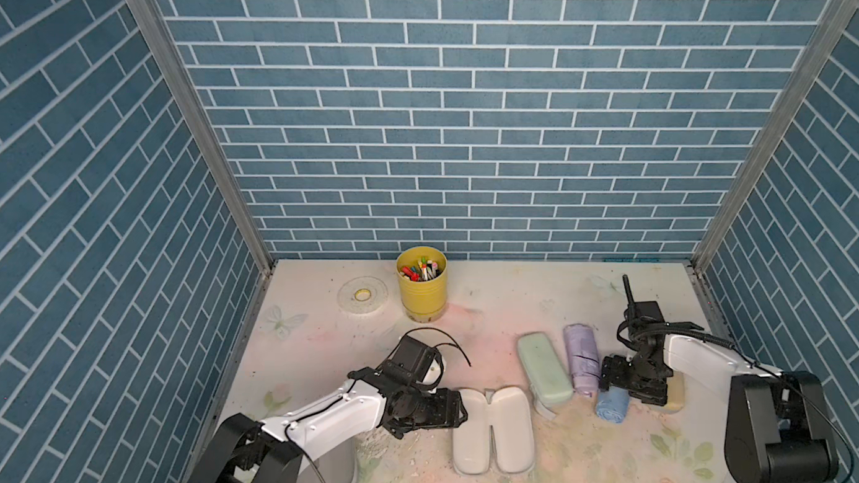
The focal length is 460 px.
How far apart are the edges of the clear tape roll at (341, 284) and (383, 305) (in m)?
0.128
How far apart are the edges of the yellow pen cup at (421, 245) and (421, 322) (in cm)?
18.3
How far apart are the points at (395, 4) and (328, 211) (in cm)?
50.6
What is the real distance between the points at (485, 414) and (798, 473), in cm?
55.6
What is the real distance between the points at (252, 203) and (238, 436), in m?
0.816
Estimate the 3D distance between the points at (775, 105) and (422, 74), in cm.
72.2
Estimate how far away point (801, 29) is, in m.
0.832
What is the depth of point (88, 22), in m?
0.688
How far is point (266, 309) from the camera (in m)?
1.138
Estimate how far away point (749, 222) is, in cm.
107.4
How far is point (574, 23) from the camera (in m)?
0.817
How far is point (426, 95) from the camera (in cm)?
91.8
